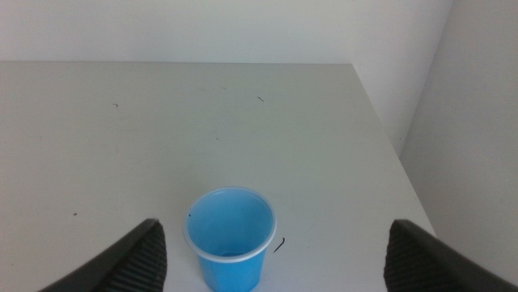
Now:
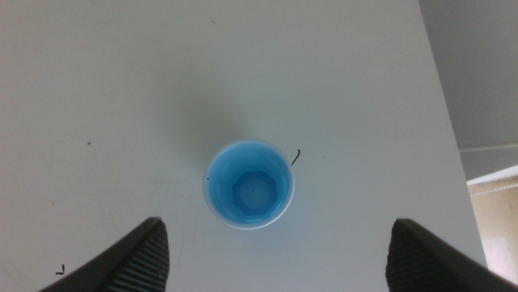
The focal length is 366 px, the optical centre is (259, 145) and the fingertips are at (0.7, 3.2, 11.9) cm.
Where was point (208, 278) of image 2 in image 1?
out of view
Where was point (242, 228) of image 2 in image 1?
[223, 261]
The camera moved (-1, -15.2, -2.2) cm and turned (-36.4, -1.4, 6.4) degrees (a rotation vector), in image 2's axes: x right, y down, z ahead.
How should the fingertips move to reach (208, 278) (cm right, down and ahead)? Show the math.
Same point in image 1: out of view, so can't triangulate
Estimated depth ≈ 35.0 cm
Right of the camera = (x − centre x) × depth ÷ focal length = (208 − 259) × 35.0 ÷ 366 = -4.9 cm
Down from the camera = (y − centre y) × depth ÷ focal length = (278 − 145) × 35.0 ÷ 366 = 12.7 cm
From the fingertips = (right, down, depth) − fingertips = (-4.9, 12.7, 35.0) − (0.7, 3.2, 11.9) = (-5.6, 9.5, 23.1) cm
Between the fingers? no
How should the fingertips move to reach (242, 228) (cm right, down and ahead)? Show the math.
Same point in image 1: (223, 261)
Lens distortion: small
Corrected for the turn = (223, 261) rotated by (36.4, 1.4, -6.4) degrees = (232, 24)
Shift in y = 24 − 228 = -204 px
Pixels from centre = 24 − 145 = -121 px
Depth = (focal length × move down − pixels from centre × move ahead) ÷ shift = (366 × (-15.2) − (-121) × (-2.2)) ÷ (-204) = (-5563.2 − 266.2) ÷ (-204) = -5829.4 ÷ (-204) = 28.6 cm
Right of the camera = (x − centre x) × depth ÷ focal length = (242 − 259) × 28.6 ÷ 366 = -1.3 cm
Down from the camera = (y − centre y) × depth ÷ focal length = (228 − 145) × 28.6 ÷ 366 = 6.5 cm
From the fingertips = (right, down, depth) − fingertips = (-1.3, 6.5, 28.6) − (0.7, 3.2, 11.9) = (-2.0, 3.3, 16.7) cm
Between the fingers? no
